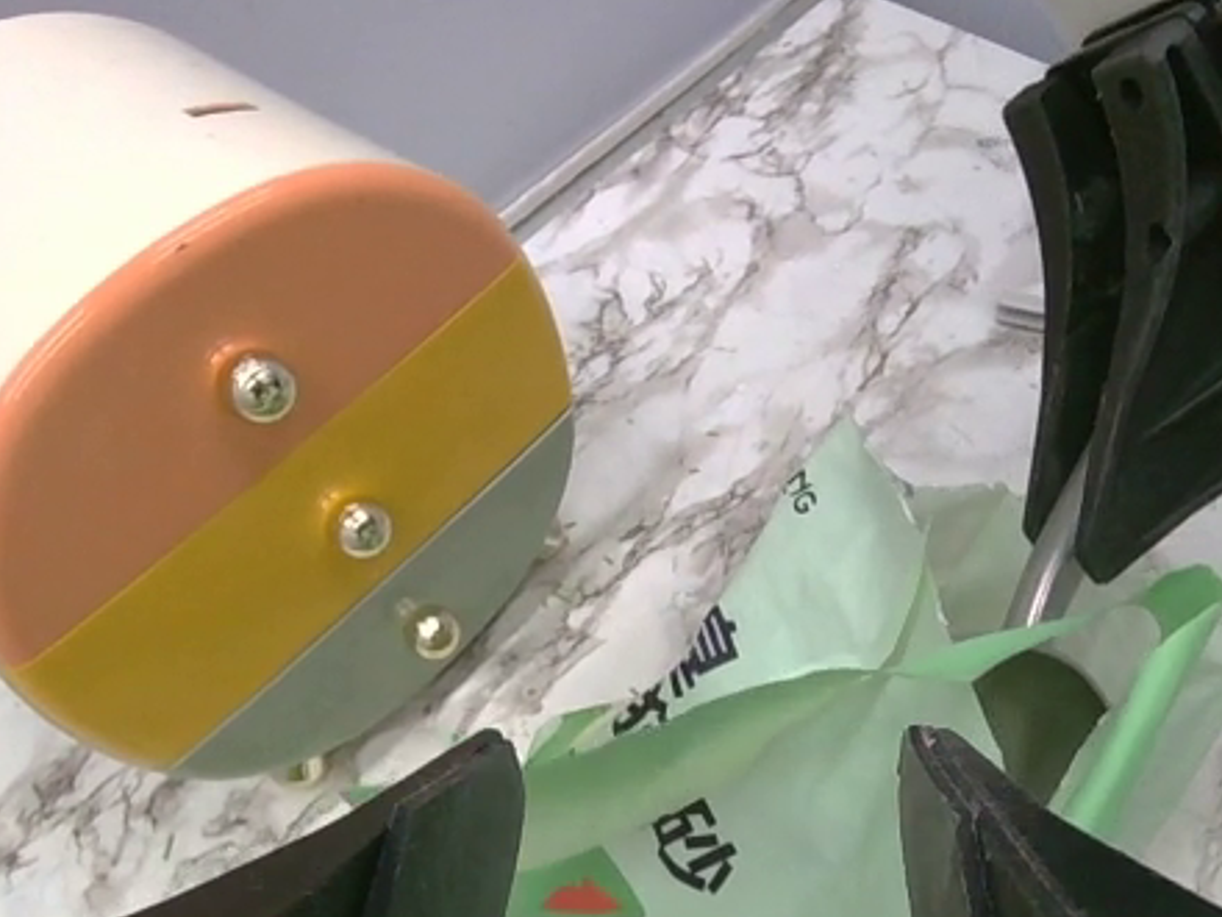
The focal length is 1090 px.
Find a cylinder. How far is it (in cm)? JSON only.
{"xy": [190, 332], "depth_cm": 31.3}
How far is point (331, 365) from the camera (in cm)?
35.7
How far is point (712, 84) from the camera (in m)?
0.716
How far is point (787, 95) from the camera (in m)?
0.705
